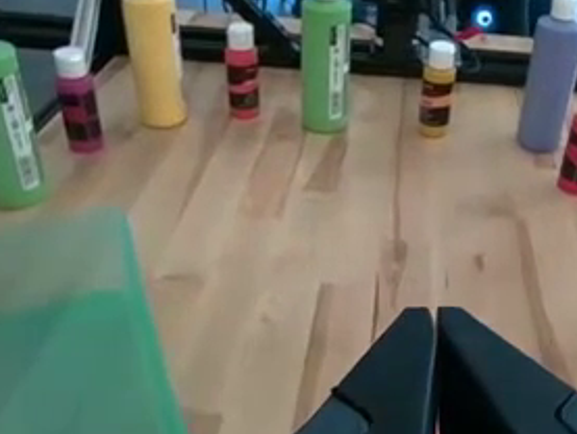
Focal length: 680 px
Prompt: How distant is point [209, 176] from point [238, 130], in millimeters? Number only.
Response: 93

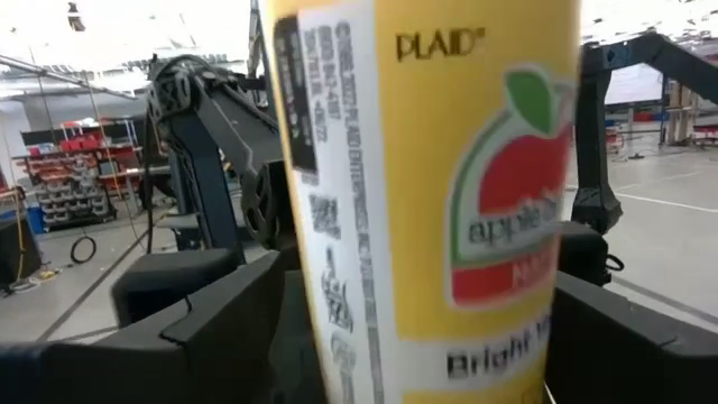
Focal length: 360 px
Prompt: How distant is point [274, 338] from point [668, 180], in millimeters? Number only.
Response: 5254

